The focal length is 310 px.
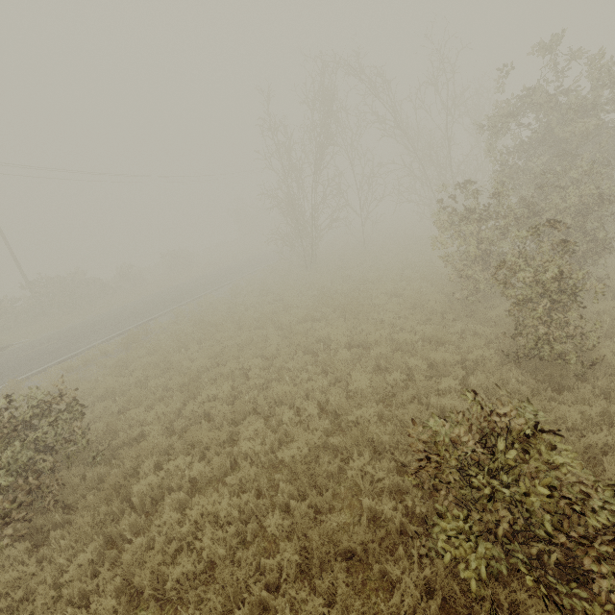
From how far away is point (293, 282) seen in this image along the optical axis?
18.4 meters

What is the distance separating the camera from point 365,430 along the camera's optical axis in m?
5.76

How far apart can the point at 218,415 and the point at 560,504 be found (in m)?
6.69

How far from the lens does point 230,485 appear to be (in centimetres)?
568

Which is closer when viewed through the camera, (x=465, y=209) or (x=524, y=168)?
(x=465, y=209)

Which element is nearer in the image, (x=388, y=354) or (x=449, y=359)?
(x=449, y=359)

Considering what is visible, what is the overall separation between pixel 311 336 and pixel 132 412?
19.1ft

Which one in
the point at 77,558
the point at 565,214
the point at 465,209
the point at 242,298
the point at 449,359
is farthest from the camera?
the point at 242,298

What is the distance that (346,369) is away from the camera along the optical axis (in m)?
8.02

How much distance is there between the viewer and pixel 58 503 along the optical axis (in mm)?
6141

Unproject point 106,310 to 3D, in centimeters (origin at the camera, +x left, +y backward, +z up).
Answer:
(1526, -2331, -25)

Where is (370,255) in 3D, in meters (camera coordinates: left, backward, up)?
(-4.47, -21.84, 3.72)

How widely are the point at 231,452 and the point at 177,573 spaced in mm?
2431

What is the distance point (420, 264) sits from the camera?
1684 cm

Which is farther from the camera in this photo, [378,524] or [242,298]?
[242,298]

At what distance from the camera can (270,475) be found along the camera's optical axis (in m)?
5.91

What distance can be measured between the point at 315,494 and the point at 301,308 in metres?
9.97

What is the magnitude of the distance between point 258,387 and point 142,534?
12.8ft

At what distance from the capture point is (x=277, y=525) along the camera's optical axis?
4691 mm

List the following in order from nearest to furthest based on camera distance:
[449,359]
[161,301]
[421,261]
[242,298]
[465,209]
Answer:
[449,359], [465,209], [421,261], [242,298], [161,301]

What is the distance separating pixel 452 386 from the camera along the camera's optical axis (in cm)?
685
